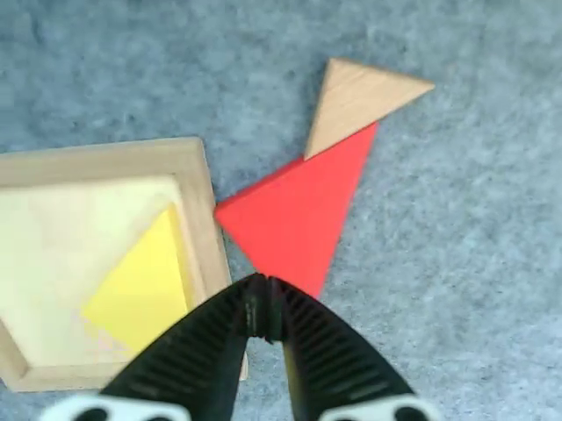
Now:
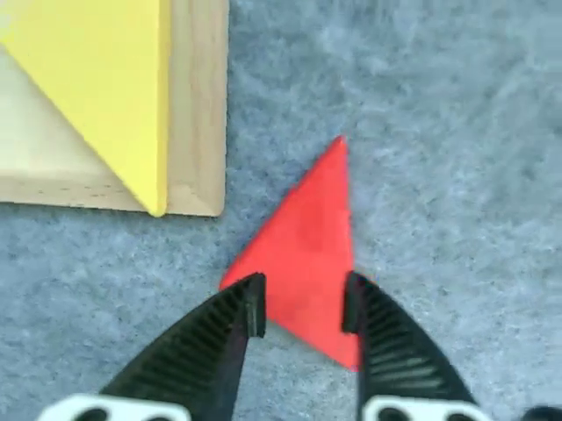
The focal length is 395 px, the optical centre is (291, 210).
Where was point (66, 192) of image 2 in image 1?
hidden
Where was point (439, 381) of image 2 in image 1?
on the gripper
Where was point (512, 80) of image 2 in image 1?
[436, 278]
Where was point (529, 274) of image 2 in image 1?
[470, 380]
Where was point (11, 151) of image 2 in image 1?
[98, 351]
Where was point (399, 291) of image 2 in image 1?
hidden
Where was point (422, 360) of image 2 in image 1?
on the gripper
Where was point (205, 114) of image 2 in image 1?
hidden
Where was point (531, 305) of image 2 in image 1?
[475, 397]
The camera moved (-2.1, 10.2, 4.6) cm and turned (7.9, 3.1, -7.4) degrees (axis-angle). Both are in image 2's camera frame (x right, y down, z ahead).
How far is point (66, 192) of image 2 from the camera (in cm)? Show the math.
In image 1: hidden, so can't triangulate
Depth by eye ~ 13.2 cm
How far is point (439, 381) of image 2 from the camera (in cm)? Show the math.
In image 1: it moves with the camera, so can't triangulate
Depth by eye ~ 8.3 cm
